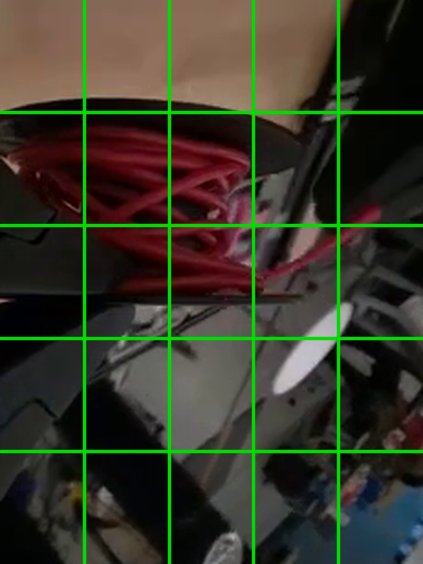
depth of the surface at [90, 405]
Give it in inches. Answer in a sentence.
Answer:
The surface at [90, 405] appears at a camera distance of 47.9 in.
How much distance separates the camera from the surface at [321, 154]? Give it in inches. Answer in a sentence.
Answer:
Judging by eye, the surface at [321, 154] is 30.0 in from the camera.
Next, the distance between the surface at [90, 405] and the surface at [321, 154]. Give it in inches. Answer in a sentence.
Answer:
From the surface at [90, 405] to the surface at [321, 154] it is 28.5 in.
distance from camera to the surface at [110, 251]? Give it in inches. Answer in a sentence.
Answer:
The depth at the surface at [110, 251] is 3.6 in.
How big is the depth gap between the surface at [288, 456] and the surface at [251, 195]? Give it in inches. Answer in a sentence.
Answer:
The extra depth of the surface at [288, 456] over the surface at [251, 195] is 186.0 in.
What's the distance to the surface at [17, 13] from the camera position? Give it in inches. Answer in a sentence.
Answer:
The surface at [17, 13] appears at a camera distance of 14.0 in.
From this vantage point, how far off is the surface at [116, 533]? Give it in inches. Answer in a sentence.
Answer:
In camera coordinates, the surface at [116, 533] has a depth of 119.2 in.
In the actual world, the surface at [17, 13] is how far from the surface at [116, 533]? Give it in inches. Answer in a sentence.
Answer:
From the surface at [17, 13] to the surface at [116, 533] it is 119.6 in.
